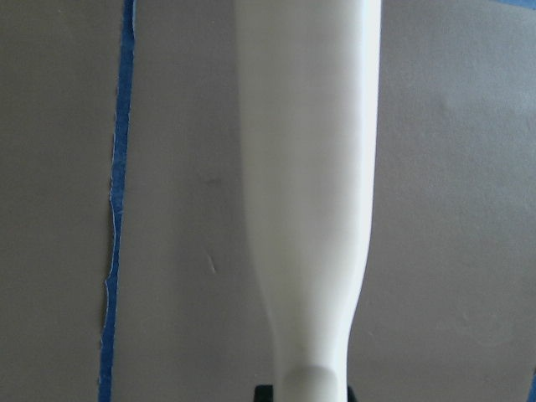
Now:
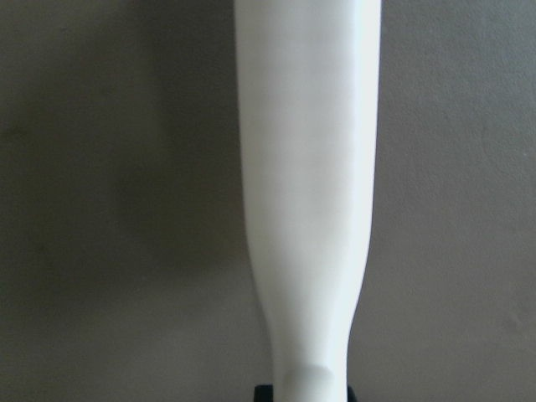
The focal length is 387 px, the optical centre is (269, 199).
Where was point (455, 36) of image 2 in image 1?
[452, 164]
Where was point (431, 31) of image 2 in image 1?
[442, 160]
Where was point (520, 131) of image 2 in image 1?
[477, 215]
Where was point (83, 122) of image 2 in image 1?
hidden
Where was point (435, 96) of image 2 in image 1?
[439, 192]
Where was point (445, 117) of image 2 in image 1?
[443, 203]
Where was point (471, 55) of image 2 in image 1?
[459, 175]
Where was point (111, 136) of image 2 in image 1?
hidden
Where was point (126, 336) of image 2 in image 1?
[245, 312]
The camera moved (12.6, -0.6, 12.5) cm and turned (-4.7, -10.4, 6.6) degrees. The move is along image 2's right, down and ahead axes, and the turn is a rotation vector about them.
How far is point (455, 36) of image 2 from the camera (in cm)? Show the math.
Match in image 1: (452, 164)
Lens distortion: small
Without the rotation = (452, 164) rotated by (4.7, 10.4, -6.6) degrees = (542, 98)
Disparity in x = 542 - 455 = 87 px
Pixels from centre = 542 - 269 = 273 px
Depth = (focal length * move right - pixels from centre * move ahead) / disparity = (387 * 12.6 - 273 * 12.5) / 87 = (4876.2 - 3412.5) / 87 = 1463.7 / 87 = 16.8 cm
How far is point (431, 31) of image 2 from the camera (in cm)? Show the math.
Match in image 1: (442, 160)
Lens distortion: small
Without the rotation = (442, 160) rotated by (4.7, 10.4, -6.6) degrees = (530, 95)
Disparity in x = 530 - 431 = 99 px
Pixels from centre = 530 - 269 = 261 px
Depth = (focal length * move right - pixels from centre * move ahead) / disparity = (387 * 12.6 - 261 * 12.5) / 99 = (4876.2 - 3262.5) / 99 = 1613.7 / 99 = 16.3 cm
